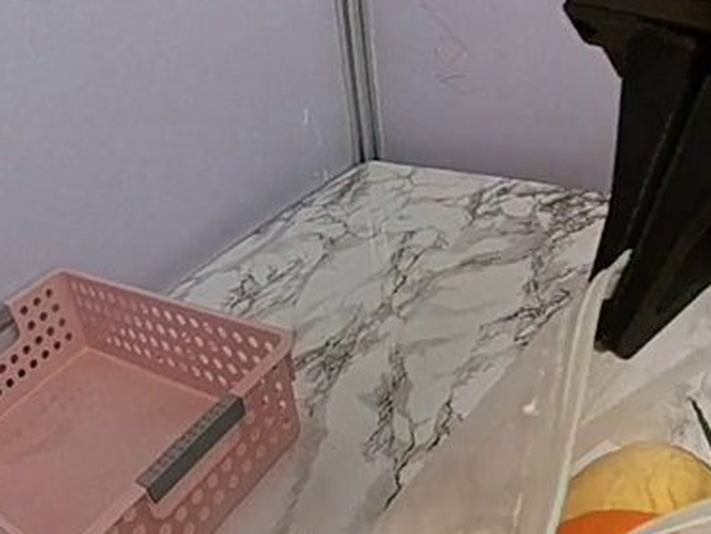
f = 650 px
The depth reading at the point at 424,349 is 20 in.
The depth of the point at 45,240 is 22 in.
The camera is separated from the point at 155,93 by 25 in.
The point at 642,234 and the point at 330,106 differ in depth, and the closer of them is the point at 642,234.
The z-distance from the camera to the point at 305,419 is 18 in.
